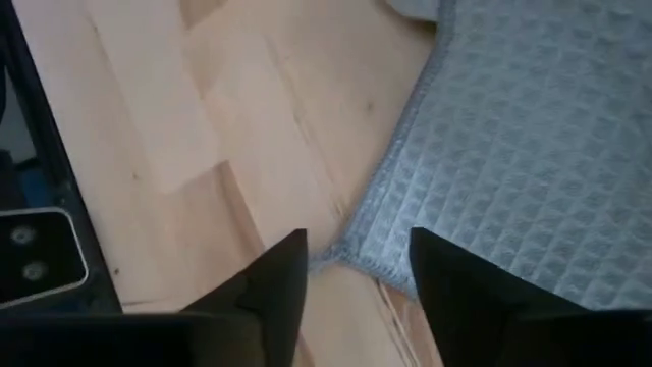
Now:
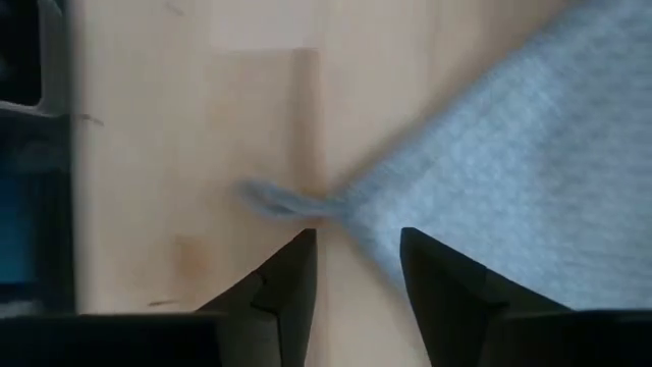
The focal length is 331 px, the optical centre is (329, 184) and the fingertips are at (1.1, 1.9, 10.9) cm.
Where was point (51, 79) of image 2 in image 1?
[87, 257]
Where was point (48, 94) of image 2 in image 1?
[89, 269]
